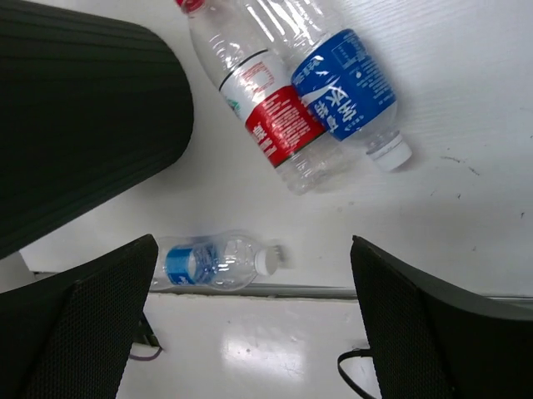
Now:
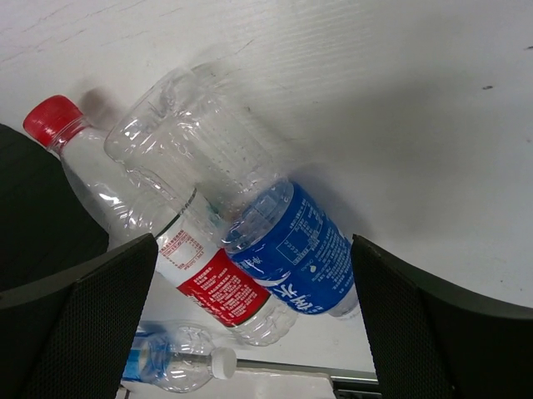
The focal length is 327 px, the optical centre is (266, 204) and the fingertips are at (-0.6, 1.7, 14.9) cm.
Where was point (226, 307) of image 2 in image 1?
[284, 134]
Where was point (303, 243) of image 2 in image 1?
[352, 53]
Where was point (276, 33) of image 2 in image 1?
out of view
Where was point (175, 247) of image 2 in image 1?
[254, 73]
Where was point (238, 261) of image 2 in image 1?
[301, 73]
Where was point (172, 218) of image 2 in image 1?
[257, 51]
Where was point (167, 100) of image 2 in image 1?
out of view
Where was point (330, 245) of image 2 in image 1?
[373, 66]
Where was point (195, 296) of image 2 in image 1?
[260, 124]
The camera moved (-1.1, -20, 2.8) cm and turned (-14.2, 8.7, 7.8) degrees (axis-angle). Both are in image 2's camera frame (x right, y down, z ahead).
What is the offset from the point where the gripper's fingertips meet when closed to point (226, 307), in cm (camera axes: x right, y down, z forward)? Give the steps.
Match in image 1: (284, 134)
Lens distortion: small
With the camera's turn undone = (284, 134) rotated by (14.2, -8.7, -7.8) degrees = (217, 43)
Disparity in y = 43 − 307 = -264 px
Pixels from centre = 43 − 204 = -161 px
Depth = (focal length × move down − pixels from centre × move ahead) / disparity = (327 × (-20) − (-161) × 2.8) / (-264) = (-6540 − (-450.8)) / (-264) = -6089.2 / (-264) = 23.1 cm
Right of the camera = (x − centre x) × depth / focal length = (226 − 266) × 23.1 / 327 = -2.8 cm
Down from the camera = (y − centre y) × depth / focal length = (307 − 204) × 23.1 / 327 = 7.3 cm
From the fingertips = (right, down, depth) − fingertips = (-2.8, 7.3, 23.1) − (-0.6, 1.7, 14.9) = (-2.2, 5.6, 8.2) cm
Between the fingers? no
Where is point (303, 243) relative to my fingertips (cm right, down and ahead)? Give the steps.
Match in image 1: (352, 53)
Lens distortion: small
With the camera's turn undone = (352, 53) rotated by (14.2, -8.7, -7.8) degrees = (280, -64)
Disparity in y = -64 − 243 = -307 px
Pixels from centre = -64 − 204 = -268 px
Depth = (focal length × move down − pixels from centre × move ahead) / disparity = (327 × (-20) − (-268) × 2.8) / (-307) = (-6540 − (-750.4)) / (-307) = -5789.6 / (-307) = 18.9 cm
Right of the camera = (x − centre x) × depth / focal length = (303 − 266) × 18.9 / 327 = 2.1 cm
Down from the camera = (y − centre y) × depth / focal length = (243 − 204) × 18.9 / 327 = 2.3 cm
From the fingertips = (right, down, depth) − fingertips = (2.1, 2.3, 18.9) − (-0.6, 1.7, 14.9) = (2.7, 0.6, 4.0) cm
Between the fingers? no
